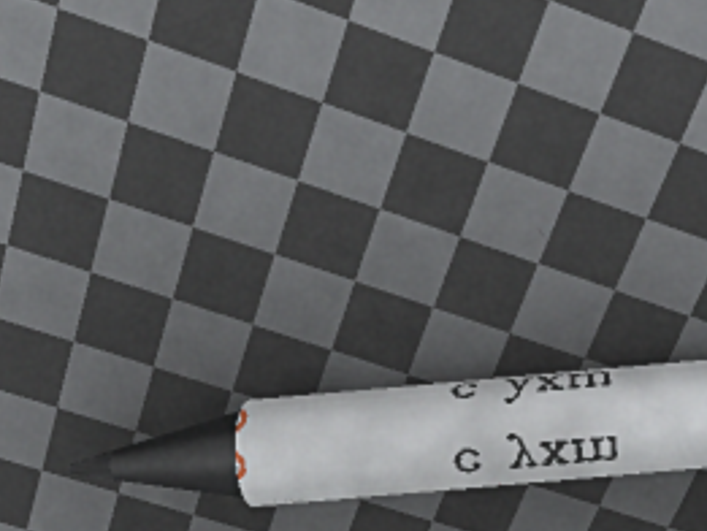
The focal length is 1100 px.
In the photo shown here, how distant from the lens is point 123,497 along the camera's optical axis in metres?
0.20

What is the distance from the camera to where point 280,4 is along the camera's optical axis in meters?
0.16

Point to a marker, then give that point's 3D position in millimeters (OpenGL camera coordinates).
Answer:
[572,426], at (33, -25, -166)

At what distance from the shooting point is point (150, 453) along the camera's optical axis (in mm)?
184

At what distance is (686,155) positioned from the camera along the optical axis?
16.2 centimetres

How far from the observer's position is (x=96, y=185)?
179 millimetres

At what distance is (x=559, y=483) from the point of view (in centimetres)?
18.9

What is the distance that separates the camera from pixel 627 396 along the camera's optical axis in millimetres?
165
